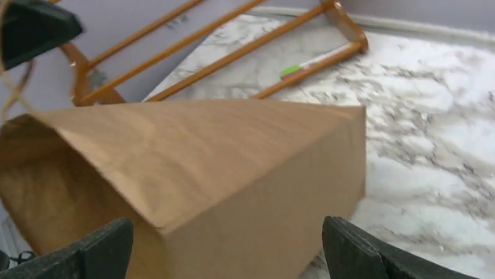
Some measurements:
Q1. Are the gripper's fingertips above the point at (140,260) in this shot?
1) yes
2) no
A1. 1)

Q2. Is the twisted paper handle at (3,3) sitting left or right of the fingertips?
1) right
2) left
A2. 2)

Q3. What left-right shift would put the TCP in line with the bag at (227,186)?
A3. Left: 0.2 centimeters.

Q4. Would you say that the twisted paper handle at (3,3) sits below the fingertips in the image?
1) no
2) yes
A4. 1)

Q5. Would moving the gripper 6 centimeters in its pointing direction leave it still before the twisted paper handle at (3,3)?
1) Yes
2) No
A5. 1)

